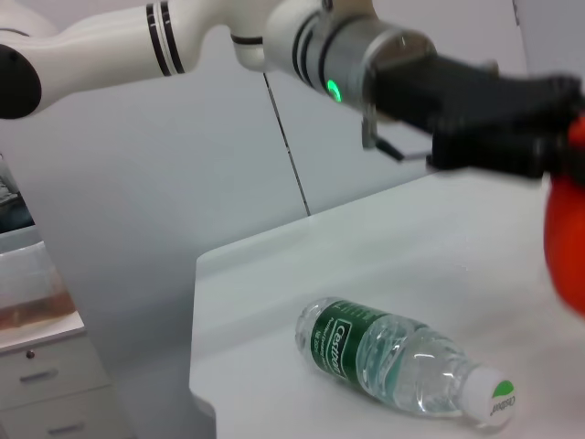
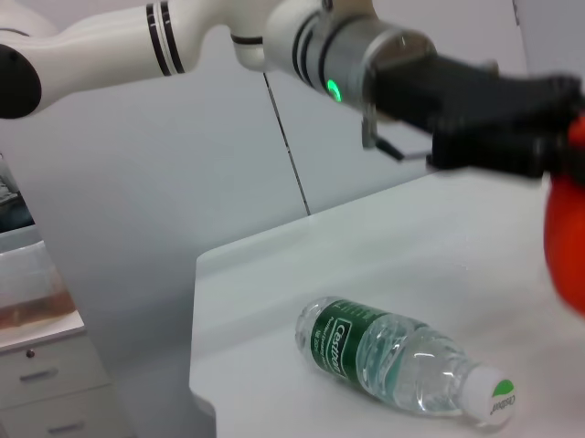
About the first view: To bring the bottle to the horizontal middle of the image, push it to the left.
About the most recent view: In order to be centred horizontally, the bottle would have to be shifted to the left.
